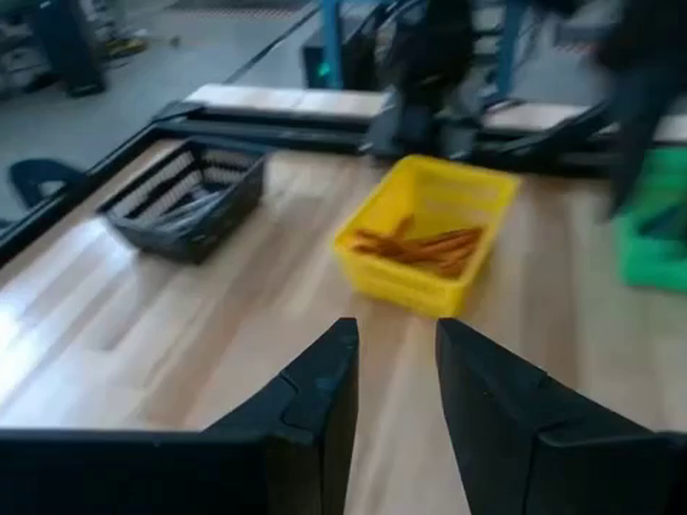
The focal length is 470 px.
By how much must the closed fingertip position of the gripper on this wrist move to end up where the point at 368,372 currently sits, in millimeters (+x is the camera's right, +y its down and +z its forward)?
(5, 66, 234)

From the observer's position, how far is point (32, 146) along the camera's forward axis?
9.054ft

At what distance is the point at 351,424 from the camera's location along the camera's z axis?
88 mm

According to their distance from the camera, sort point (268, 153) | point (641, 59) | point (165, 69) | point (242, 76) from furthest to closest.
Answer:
point (165, 69) → point (242, 76) → point (268, 153) → point (641, 59)

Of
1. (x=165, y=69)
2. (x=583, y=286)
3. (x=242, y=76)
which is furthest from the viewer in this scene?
(x=165, y=69)

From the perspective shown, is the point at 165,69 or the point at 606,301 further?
the point at 165,69

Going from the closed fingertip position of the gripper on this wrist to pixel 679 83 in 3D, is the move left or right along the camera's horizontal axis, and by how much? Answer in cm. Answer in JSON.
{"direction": "right", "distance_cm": 10.4}

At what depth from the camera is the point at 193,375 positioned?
14.02 inches

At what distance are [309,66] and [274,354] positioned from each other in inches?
76.98

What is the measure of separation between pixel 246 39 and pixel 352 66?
8.264 ft

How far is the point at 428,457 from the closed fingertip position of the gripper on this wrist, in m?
0.215

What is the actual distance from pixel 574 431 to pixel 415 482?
0.253 metres

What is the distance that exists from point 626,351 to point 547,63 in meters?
3.185

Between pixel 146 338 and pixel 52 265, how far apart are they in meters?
0.163

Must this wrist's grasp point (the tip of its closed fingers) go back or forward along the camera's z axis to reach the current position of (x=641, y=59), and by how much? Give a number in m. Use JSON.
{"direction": "forward", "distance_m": 0.062}

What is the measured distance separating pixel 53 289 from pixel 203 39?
4127mm

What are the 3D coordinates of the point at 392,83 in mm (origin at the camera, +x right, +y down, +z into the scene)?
(55, -191, 508)

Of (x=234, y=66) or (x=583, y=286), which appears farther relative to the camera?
(x=234, y=66)

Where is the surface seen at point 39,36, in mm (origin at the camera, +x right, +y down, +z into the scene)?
(-1991, -1450, 3092)

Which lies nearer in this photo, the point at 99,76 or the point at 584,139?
the point at 584,139

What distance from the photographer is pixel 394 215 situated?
0.447m

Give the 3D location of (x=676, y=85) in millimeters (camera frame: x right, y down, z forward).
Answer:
(117, -61, 158)

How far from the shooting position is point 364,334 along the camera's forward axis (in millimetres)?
371

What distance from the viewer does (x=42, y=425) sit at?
335mm

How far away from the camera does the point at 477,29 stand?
46.5cm

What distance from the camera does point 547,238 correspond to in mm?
436

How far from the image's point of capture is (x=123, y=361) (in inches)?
14.64
